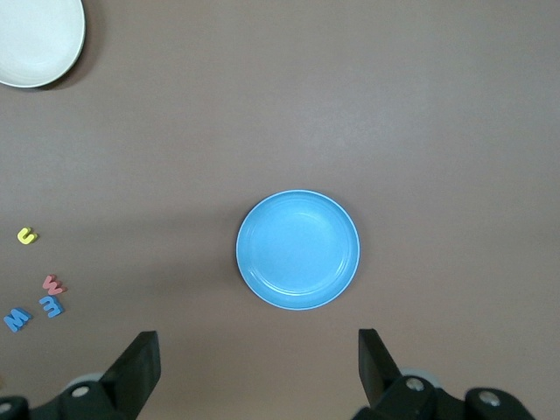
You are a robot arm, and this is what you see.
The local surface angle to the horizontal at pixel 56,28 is 3 degrees.
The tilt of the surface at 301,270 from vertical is 88 degrees.
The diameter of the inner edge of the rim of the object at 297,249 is 19 centimetres.
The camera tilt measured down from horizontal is 82 degrees.
